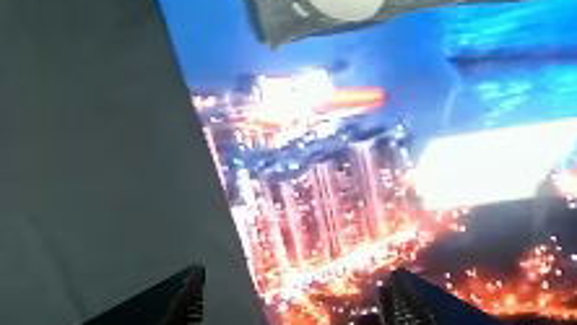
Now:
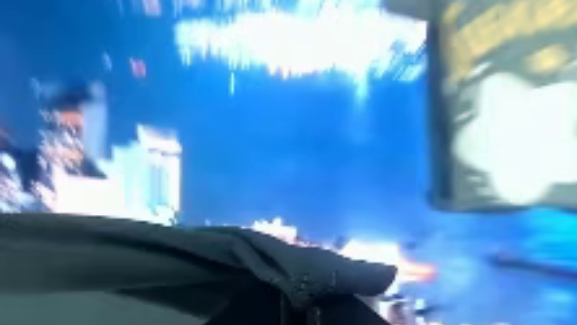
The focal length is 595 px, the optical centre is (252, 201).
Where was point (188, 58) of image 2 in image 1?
out of view
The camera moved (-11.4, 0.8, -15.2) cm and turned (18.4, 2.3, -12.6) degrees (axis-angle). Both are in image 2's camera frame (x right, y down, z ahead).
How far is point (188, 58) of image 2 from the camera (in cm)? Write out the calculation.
In image 1: out of view, so can't triangulate
Depth by eye ≈ 50.2 cm
